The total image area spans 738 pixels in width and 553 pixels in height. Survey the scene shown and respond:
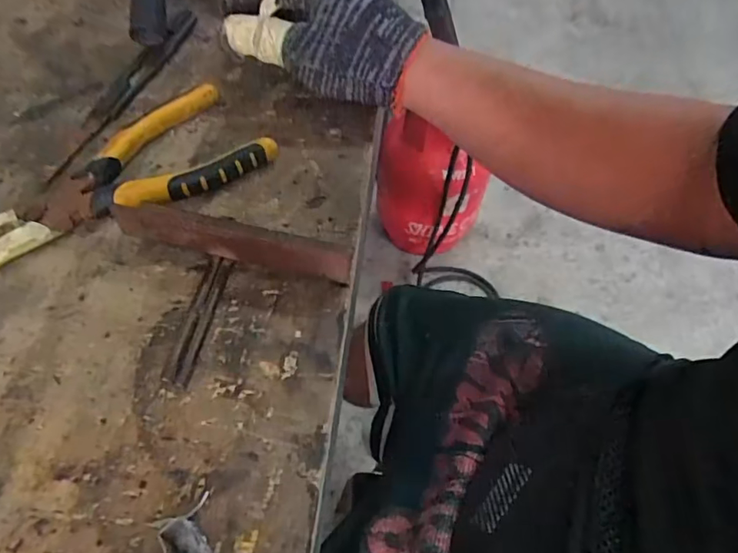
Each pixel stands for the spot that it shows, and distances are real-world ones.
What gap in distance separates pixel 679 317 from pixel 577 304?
216 millimetres

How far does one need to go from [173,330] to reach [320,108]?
18.8 cm

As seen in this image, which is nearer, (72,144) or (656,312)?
(72,144)

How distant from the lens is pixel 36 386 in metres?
0.255

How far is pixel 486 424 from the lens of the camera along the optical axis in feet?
1.365

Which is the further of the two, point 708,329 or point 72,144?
point 708,329

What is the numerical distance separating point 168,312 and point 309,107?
0.178m

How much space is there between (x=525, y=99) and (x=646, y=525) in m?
0.255

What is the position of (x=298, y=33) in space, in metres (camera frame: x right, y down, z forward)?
(-0.044, -0.151, 0.329)

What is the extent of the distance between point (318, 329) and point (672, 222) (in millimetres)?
230

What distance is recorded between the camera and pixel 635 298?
122.9cm

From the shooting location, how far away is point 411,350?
559 millimetres

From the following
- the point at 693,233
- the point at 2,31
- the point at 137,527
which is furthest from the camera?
the point at 2,31

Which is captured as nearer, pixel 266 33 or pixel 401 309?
pixel 266 33

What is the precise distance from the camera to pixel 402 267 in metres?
1.233

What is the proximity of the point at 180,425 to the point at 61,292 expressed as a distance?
10.5 centimetres

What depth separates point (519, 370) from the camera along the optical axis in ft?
1.466

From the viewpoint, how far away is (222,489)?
232mm

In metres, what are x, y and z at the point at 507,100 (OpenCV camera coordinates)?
(0.089, -0.113, 0.342)

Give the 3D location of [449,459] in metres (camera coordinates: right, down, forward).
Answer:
(0.063, 0.143, 0.413)

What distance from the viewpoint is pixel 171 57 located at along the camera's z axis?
394 mm

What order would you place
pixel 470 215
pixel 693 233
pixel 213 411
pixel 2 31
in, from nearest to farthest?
1. pixel 213 411
2. pixel 693 233
3. pixel 2 31
4. pixel 470 215

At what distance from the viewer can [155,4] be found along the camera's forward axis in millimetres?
388
